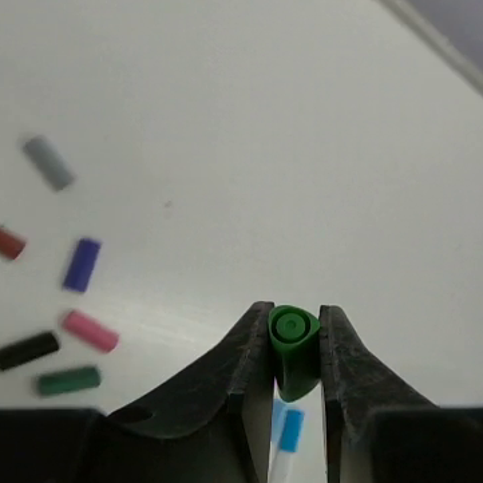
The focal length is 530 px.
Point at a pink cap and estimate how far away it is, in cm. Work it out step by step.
Position in the image: (78, 323)
Endpoints: (65, 316), (115, 345)
Size in pixels = √((115 − 65)² + (345 − 316)²) = 58 px
True size ≈ 3.2 cm
Depth = focal length × true size ÷ size in pixels = 530 × 3.2 ÷ 58 = 29.2 cm
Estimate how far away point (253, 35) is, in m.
0.395
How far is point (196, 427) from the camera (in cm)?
6.2
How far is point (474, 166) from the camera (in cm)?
58.4
